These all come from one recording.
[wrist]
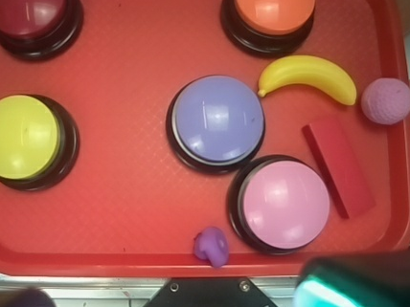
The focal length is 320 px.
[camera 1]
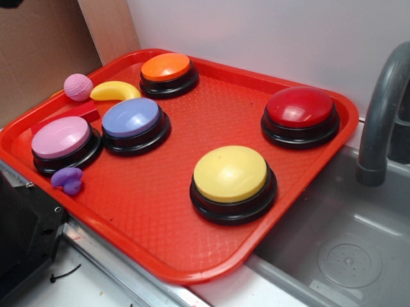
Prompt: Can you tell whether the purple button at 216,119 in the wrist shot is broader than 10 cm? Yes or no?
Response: no

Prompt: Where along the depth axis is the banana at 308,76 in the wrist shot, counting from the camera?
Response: 27.0 cm

